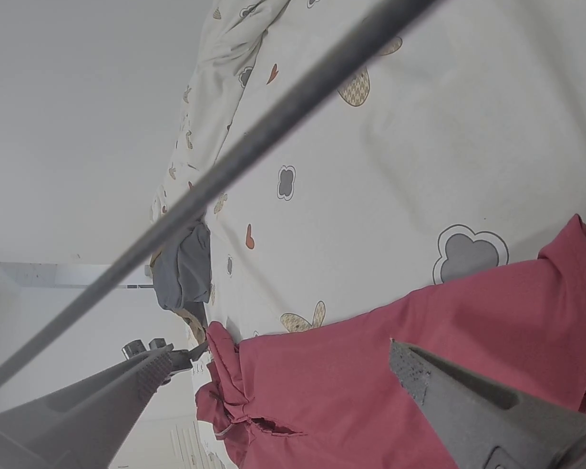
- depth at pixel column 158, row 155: 116.2 cm
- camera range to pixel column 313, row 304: 25.2 cm
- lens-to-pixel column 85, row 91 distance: 75.2 cm
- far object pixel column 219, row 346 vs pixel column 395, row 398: Pixel column 219, row 346
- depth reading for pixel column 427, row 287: 13.3 cm
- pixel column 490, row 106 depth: 10.6 cm
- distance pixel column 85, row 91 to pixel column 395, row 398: 133.6 cm
